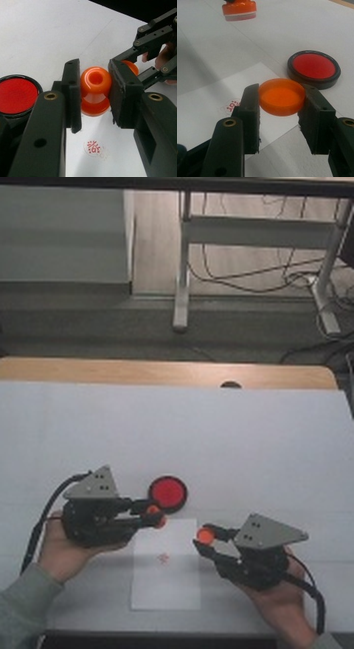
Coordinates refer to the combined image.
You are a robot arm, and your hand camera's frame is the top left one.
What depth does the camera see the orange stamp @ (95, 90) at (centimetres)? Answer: About 9.8 centimetres.
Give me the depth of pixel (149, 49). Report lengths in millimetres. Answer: About 201 millimetres.
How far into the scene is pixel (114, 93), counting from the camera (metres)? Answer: About 0.095 metres.
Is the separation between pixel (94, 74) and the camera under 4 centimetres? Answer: No.
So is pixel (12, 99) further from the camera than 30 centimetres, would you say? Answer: No.
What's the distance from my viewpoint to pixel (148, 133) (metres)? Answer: About 0.078 metres.
